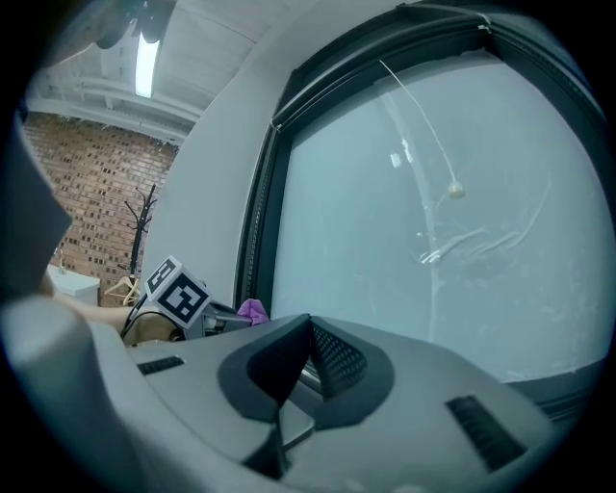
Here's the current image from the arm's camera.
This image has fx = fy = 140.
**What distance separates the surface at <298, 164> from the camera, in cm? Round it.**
46 cm.

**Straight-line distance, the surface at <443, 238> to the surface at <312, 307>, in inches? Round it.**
11 in.

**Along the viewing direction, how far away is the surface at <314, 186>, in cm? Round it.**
39 cm.

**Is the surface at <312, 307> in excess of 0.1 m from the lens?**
Yep.

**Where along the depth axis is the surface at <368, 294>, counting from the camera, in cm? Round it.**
23 cm.

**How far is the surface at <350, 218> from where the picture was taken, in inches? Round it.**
11 in.

